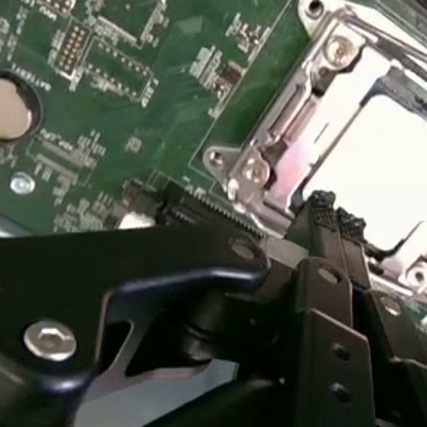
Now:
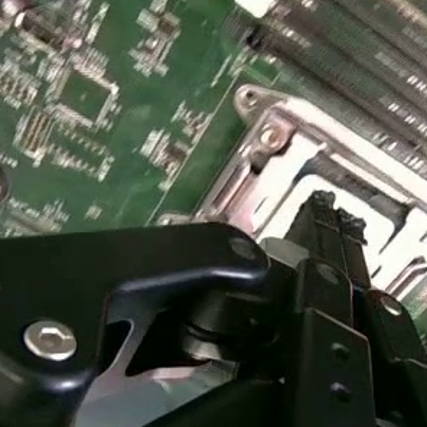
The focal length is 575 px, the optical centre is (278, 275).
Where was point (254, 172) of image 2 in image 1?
[316, 94]
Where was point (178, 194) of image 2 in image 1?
[228, 122]
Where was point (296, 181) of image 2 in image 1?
[363, 103]
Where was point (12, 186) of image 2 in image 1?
[44, 114]
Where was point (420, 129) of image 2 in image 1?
out of view
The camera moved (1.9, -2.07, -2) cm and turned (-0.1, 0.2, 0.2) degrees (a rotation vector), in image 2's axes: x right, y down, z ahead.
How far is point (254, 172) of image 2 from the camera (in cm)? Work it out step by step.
Match in image 1: (316, 94)
Lens distortion: small
With the camera's turn undone = (316, 94) rotated by (0.1, -0.2, -0.2) degrees = (313, 93)
Disparity in y = 93 - 172 = -79 px
Pixels from centre = 93 - 275 = -182 px
Depth = (focal length · move down - pixels from centre · move ahead) / disparity = (575 · (-2.07) - (-182) · (-2)) / (-79) = (-1190.25 - 364) / (-79) = -1554.25 / (-79) = 19.7 cm
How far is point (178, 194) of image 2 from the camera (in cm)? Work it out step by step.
Match in image 1: (228, 122)
Lens distortion: small
With the camera's turn undone = (228, 122) rotated by (0.1, -0.2, -0.2) degrees = (225, 121)
Disparity in y = 121 - 194 = -73 px
Pixels from centre = 121 - 275 = -154 px
Depth = (focal length · move down - pixels from centre · move ahead) / disparity = (575 · (-2.07) - (-154) · (-2)) / (-73) = (-1190.25 - 308) / (-73) = -1498.25 / (-73) = 20.5 cm
